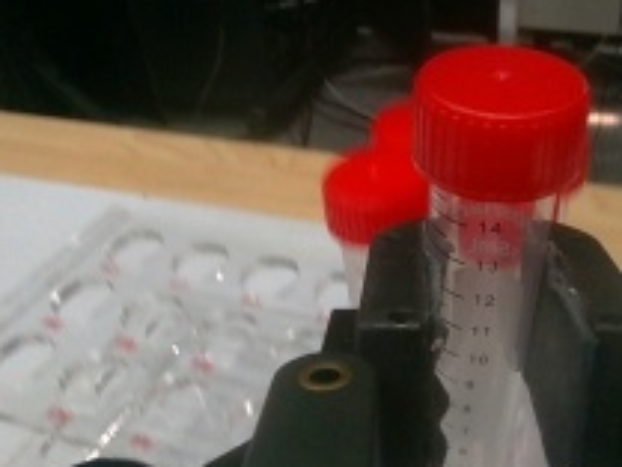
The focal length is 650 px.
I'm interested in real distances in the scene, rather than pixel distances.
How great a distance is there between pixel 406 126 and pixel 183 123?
5.065 ft

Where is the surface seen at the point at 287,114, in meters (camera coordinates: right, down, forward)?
(-0.056, -0.318, 1.769)

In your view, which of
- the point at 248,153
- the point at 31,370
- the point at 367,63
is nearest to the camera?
the point at 31,370

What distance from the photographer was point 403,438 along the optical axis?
0.255ft

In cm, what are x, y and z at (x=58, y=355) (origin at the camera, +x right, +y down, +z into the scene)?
(-6.5, 3.2, 18.2)

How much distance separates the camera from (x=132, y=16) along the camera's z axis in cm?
145.4

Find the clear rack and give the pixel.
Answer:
(99, 364)

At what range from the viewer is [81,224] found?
360 millimetres

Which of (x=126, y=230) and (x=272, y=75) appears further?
(x=272, y=75)

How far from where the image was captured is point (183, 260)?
0.684 feet

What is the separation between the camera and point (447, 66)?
6.3 cm

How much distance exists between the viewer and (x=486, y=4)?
2010 mm

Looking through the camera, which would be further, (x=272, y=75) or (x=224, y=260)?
(x=272, y=75)

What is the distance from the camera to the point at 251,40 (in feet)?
5.07

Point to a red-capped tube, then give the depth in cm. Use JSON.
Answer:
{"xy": [498, 260], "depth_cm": 7.0}

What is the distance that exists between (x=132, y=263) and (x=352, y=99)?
1713 mm

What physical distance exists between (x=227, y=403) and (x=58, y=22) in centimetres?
153.0

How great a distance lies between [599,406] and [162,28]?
1.52 metres

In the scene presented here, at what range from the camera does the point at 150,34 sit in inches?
58.75
